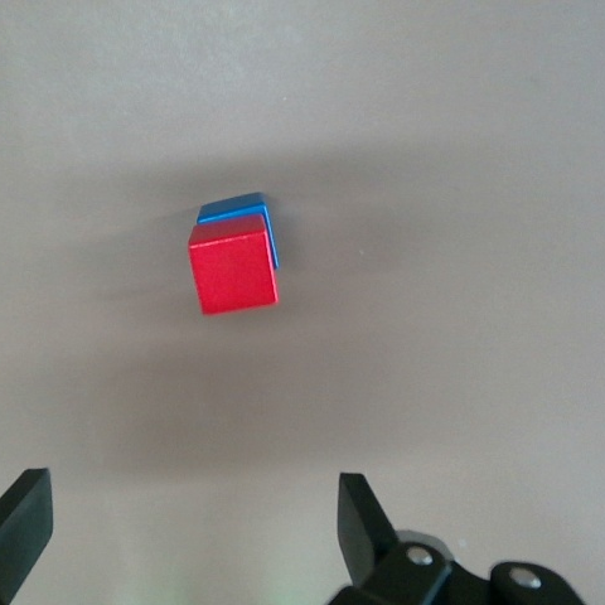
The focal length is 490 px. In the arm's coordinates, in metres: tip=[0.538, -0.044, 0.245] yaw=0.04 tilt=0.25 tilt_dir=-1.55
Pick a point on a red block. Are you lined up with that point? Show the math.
Red block: pixel (230, 251)
Going straight down, the gripper lands at: (212, 309)
Gap right in the picture: about 0.012 m
Gap up in the picture: about 0.039 m
Picture right, in the arm's axes = (cos(yaw), sin(yaw)) = (cos(0.04), sin(0.04)) = (0.999, 0.040)
Picture up, in the arm's axes = (-sin(yaw), cos(yaw)) = (-0.040, 0.999)
Move = gap right * picture right + gap up * picture up = 0.012 * (0.999, 0.040) + 0.039 * (-0.040, 0.999) = (0.010, 0.039) m
Target = tip + move = (0.538, -0.044) + (0.010, 0.039) = (0.548, -0.005) m
Distance to move = sqrt(0.010^2 + 0.039^2) = 0.040 m
Lined up (within 0.02 m)? 0.040 >= 0.02, so no
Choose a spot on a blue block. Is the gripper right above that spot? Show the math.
Blue block: pixel (246, 204)
Going straight down, the gripper lands at: (212, 309)
Gap right in the picture: about 0.023 m
Gap up in the picture: about 0.057 m
Picture right, in the arm's axes = (cos(yaw), sin(yaw)) = (cos(0.04), sin(0.04)) = (0.999, 0.040)
Picture up, in the arm's axes = (-sin(yaw), cos(yaw)) = (-0.040, 0.999)
Move = gap right * picture right + gap up * picture up = 0.023 * (0.999, 0.040) + 0.057 * (-0.040, 0.999) = (0.021, 0.058) m
Target = tip + move = (0.538, -0.044) + (0.021, 0.058) = (0.559, 0.014) m
Distance to move = sqrt(0.021^2 + 0.058^2) = 0.062 m
Lined up (within 0.02 m)? 0.062 >= 0.02, so no
